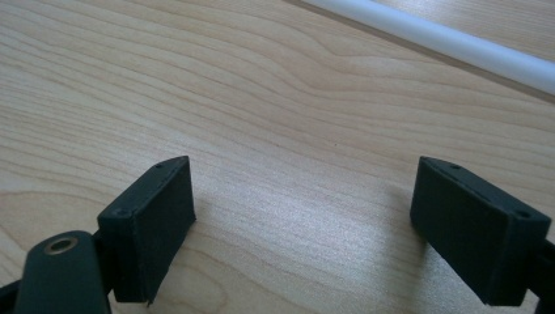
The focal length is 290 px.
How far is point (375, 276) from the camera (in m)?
0.09
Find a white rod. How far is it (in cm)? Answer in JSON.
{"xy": [513, 64], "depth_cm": 13.1}
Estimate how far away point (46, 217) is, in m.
0.10
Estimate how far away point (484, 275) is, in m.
0.06
